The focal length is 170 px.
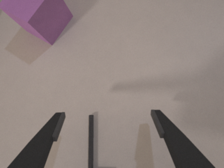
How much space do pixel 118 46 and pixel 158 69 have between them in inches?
1.75

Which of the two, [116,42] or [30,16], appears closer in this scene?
[30,16]

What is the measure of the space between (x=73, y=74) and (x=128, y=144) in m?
0.08

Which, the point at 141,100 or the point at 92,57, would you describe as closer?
the point at 141,100

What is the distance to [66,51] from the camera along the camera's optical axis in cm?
17.4

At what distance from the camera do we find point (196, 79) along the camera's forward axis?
0.14m

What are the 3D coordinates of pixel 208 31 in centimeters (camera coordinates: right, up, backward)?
(8.8, 4.8, -15.2)

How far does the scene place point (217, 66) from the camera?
0.14m

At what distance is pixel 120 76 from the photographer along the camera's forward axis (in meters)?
0.16

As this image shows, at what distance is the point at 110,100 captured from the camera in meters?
0.15

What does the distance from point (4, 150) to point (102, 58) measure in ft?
0.42

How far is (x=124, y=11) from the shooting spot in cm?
17.4

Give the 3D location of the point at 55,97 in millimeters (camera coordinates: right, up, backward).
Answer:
(-54, -13, -162)

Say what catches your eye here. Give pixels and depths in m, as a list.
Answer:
- hex key (90,141): 0.140 m
- block (39,16): 0.148 m

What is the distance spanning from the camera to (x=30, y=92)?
0.551 ft

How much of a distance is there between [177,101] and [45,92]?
0.12 metres

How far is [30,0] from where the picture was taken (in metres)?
0.15
